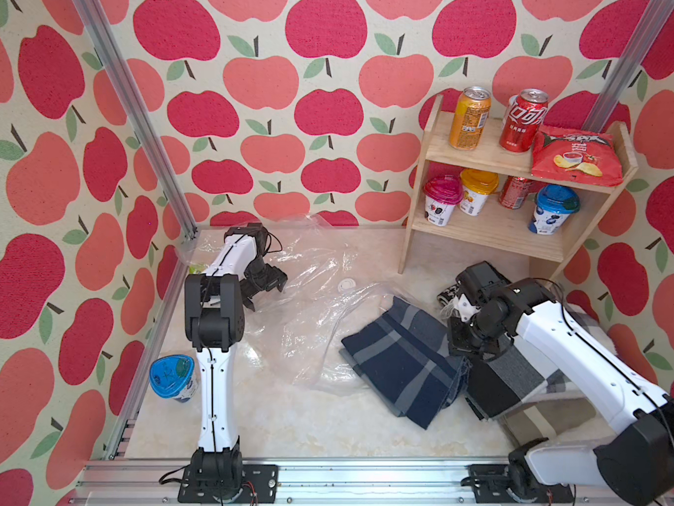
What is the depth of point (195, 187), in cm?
115.0
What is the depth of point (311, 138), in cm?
103.4
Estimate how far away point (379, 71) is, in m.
0.90
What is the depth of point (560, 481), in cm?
59.2
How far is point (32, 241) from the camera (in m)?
0.63
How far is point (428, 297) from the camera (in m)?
1.06
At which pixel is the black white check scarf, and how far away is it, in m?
(498, 385), 0.810 m
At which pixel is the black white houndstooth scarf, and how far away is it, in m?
(501, 278), 1.050 m
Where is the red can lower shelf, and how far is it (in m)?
(513, 194), 0.940 m
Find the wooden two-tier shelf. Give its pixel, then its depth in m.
(504, 232), 0.938 m
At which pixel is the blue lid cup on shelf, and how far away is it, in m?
(555, 203), 0.846 m
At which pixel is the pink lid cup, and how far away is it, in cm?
(442, 192), 87.1 cm
